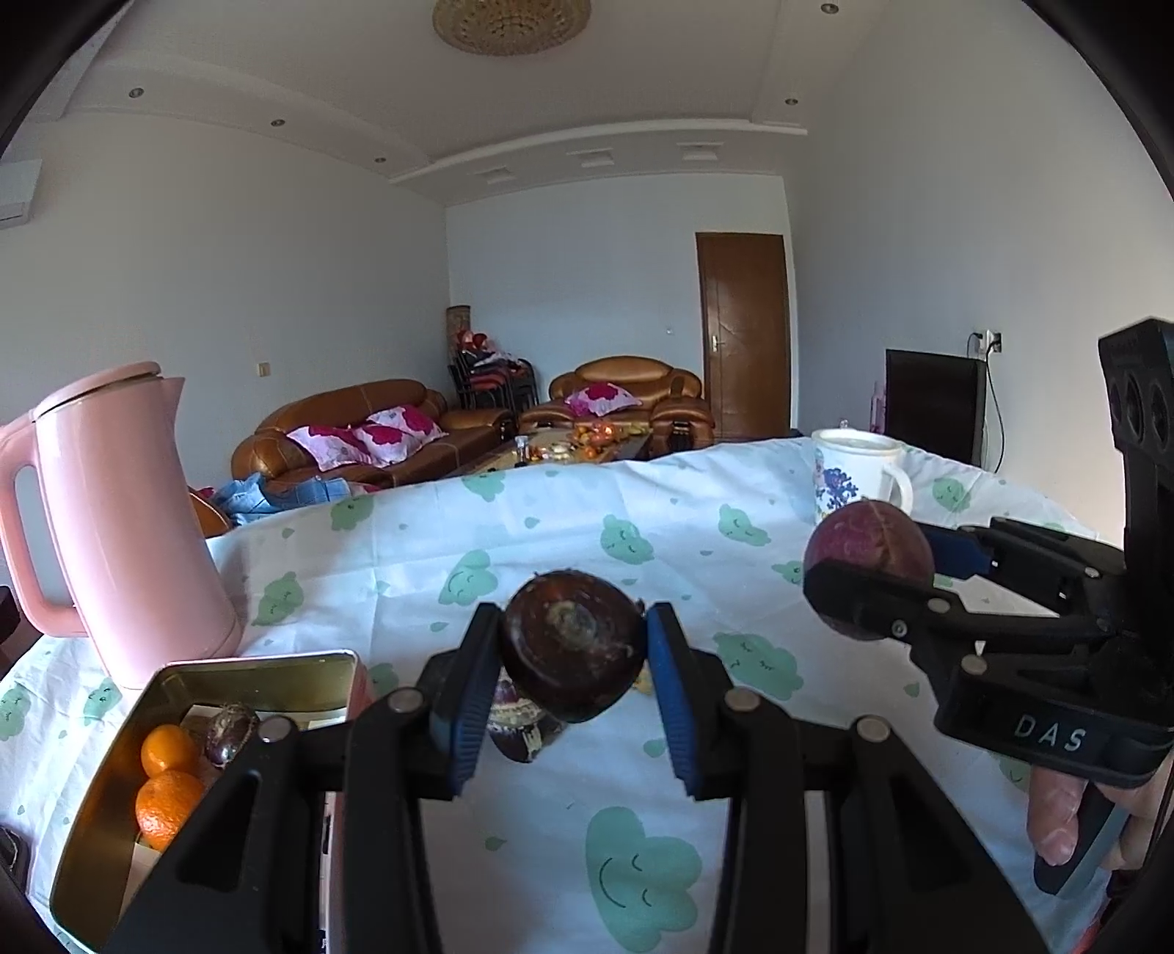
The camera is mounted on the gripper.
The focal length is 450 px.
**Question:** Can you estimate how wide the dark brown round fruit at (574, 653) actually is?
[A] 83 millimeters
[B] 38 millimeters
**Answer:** B

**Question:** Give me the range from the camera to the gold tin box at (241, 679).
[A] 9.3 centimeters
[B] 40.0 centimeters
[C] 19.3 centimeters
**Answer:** C

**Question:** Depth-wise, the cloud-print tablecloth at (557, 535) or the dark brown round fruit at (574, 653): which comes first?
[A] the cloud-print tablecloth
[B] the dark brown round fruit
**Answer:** B

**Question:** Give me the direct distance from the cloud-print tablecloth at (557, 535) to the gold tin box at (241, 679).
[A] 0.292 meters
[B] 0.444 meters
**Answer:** A

